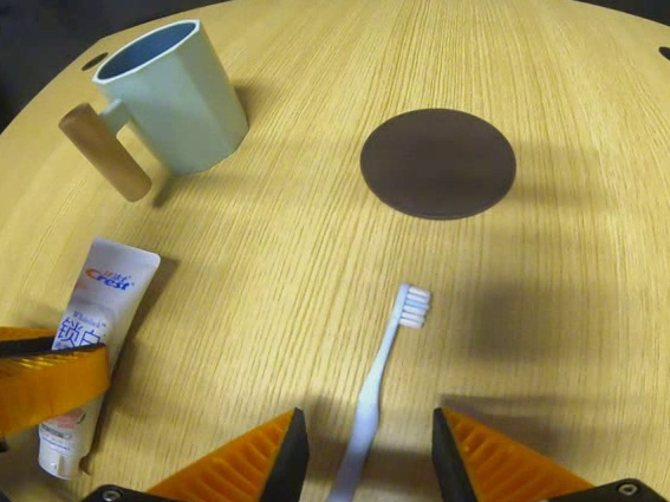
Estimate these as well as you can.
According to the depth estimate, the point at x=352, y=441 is 5.4 inches from the camera.
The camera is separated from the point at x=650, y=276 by 5.6 inches.
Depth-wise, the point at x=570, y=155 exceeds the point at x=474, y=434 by 3.0 inches.
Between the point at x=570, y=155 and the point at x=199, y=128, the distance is 8.8 inches.
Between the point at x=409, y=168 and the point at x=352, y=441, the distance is 6.2 inches.
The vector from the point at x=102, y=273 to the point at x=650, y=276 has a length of 11.3 inches.
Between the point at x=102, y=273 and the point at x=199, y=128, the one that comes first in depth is the point at x=102, y=273.
